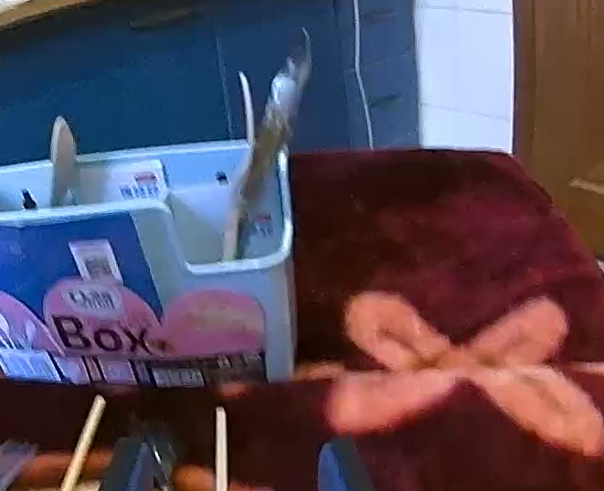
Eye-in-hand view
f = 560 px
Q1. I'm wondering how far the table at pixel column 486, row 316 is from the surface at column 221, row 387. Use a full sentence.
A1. The straight-line distance between the surface at column 221, row 387 and the table at pixel column 486, row 316 is 6.5 inches.

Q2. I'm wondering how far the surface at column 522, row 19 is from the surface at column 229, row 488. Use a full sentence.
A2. The straight-line distance between the surface at column 229, row 488 and the surface at column 522, row 19 is 55.1 inches.

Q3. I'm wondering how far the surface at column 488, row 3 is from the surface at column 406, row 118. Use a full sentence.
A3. The straight-line distance between the surface at column 406, row 118 and the surface at column 488, row 3 is 16.3 inches.

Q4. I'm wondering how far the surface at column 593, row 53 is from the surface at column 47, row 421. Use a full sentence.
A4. The straight-line distance between the surface at column 47, row 421 and the surface at column 593, row 53 is 55.4 inches.

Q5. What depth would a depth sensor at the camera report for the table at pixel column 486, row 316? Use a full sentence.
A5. By my estimate, the table at pixel column 486, row 316 is 13.0 inches from the camera.

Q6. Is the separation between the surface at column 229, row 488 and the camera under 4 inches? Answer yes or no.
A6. No.

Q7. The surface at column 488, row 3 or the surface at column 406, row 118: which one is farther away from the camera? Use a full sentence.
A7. Measured from the camera, the farther of the surface at column 488, row 3 and the surface at column 406, row 118 is the surface at column 406, row 118.

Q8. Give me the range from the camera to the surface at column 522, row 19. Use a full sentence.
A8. The scene depth at the surface at column 522, row 19 is 50.5 inches.

